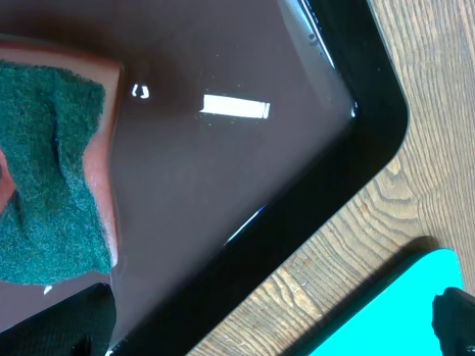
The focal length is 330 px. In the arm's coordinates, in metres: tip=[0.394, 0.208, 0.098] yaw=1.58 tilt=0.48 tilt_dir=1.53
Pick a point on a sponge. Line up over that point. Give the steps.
Sponge: at (31, 106)
Where the gripper would land: (186, 169)
Offset right in the picture ≈ -0.054 m
Offset up in the picture ≈ 0.045 m
Picture right, in the arm's axes = (cos(yaw), sin(yaw)) = (cos(1.58), sin(1.58)) = (-0.009, 1.000)
Picture up, in the arm's axes = (-sin(yaw), cos(yaw)) = (-1.000, -0.009)
Move = offset right × picture right + offset up × picture up = -0.054 × (-0.009, 1.000) + 0.045 × (-1.000, -0.009) = (-0.045, -0.054) m
Goal = tip + move = (0.394, 0.208) + (-0.045, -0.054) = (0.349, 0.154) m
Distance to move = √((-0.045)² + (-0.054)²) = 0.070 m
Lined up to begin with (within 0.02 m)? 0.070 ≥ 0.02, so no
